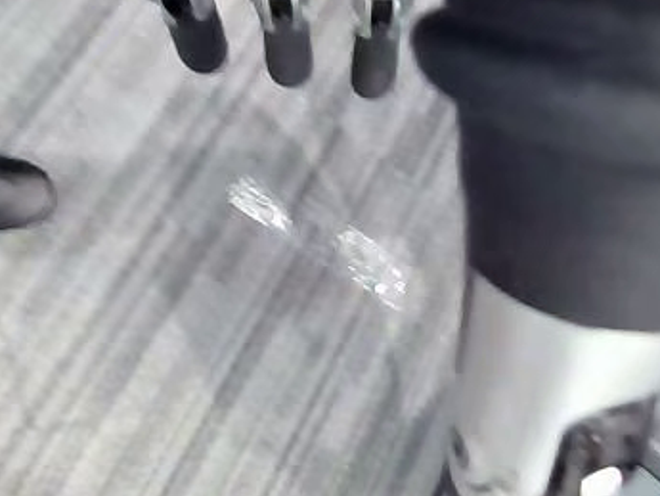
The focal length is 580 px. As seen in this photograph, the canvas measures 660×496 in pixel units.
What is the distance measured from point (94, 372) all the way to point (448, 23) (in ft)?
2.01

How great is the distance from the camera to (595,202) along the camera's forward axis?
0.07 m

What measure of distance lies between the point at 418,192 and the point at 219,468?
1.265ft

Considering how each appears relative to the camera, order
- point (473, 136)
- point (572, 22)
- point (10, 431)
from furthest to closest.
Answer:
point (10, 431) > point (473, 136) > point (572, 22)

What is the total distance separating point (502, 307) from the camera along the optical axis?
117mm

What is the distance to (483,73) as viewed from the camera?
6.1cm

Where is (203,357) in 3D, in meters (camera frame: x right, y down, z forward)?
(-0.135, 0.116, 0.634)

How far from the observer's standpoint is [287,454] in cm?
65.9

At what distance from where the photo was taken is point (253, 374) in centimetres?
65.0

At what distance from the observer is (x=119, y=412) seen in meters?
0.61

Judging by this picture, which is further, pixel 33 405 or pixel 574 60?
pixel 33 405

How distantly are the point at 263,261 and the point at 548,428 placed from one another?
0.54 meters

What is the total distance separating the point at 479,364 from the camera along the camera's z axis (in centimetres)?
13.4

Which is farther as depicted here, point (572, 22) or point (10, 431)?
point (10, 431)

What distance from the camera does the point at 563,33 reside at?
54mm

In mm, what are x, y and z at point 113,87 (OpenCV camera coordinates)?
(-230, -171, 611)

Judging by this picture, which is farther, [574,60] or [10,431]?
[10,431]

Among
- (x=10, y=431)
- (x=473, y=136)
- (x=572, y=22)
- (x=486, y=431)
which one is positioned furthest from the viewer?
(x=10, y=431)

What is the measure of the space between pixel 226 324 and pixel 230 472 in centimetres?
15.6

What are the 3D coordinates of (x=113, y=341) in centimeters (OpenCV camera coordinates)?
(-22.0, 9.5, 60.6)

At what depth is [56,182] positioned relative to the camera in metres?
0.59

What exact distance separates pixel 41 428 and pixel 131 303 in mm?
140

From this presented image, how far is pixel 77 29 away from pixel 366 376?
1.629 ft
